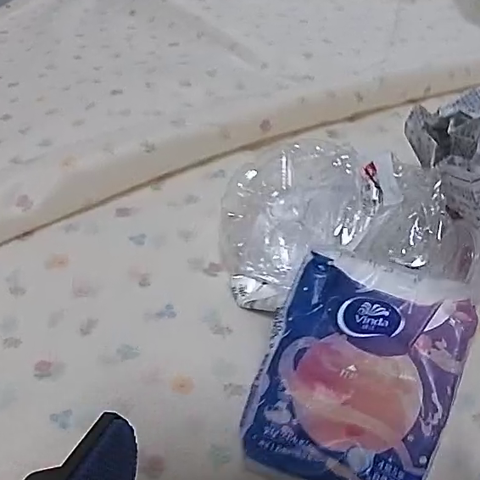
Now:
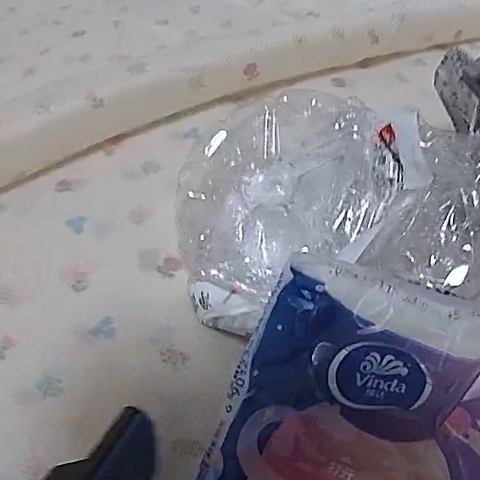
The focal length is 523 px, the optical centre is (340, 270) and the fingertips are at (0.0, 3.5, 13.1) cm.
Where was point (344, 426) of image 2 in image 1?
[349, 347]
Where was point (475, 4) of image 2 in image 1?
[442, 63]
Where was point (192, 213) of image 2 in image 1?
[231, 227]
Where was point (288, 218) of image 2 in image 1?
[302, 230]
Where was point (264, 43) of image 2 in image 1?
[273, 103]
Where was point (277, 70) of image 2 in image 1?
[285, 124]
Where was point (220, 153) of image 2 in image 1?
[250, 185]
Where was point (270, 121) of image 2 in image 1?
[286, 162]
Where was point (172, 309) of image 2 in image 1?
[217, 298]
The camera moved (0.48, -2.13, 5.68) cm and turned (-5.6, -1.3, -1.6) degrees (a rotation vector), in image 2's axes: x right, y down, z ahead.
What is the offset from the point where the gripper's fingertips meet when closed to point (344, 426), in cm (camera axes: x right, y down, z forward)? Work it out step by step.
Match in image 1: (349, 347)
Lens distortion: small
With the camera's turn undone = (349, 347) rotated by (5.6, 1.3, 1.6) degrees = (359, 296)
Parallax in y = 296 − 426 = -130 px
Pixels from centre = 296 − 270 = 26 px
Depth = (focal length × move down − pixels from centre × move ahead) / parallax = (523 × (-2.13) − 26 × 5.68) / (-130) = (-1113.99 − 147.68) / (-130) = -1261.67 / (-130) = 9.7 cm
Right of the camera = (x − centre x) × depth / focal length = (344 − 340) × 9.7 / 523 = 0.1 cm
Down from the camera = (y − centre y) × depth / focal length = (426 − 270) × 9.7 / 523 = 2.9 cm
From the fingertips = (right, down, depth) − fingertips = (0.1, 2.9, 9.7) − (0.0, 3.5, 13.1) = (0.1, -0.6, -3.4) cm
Between the fingers? maybe
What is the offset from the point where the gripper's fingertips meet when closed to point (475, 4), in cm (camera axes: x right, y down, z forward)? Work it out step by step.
Match in image 1: (442, 63)
Lens distortion: too large to triangulate
Estimated depth ≈ 26.7 cm
Right of the camera ≈ 7.8 cm
Down from the camera ≈ -15.4 cm
From the fingertips = (right, down, depth) − fingertips = (7.8, -15.4, 26.7) − (0.0, 3.5, 13.1) = (7.8, -18.9, 13.6) cm
Between the fingers? no
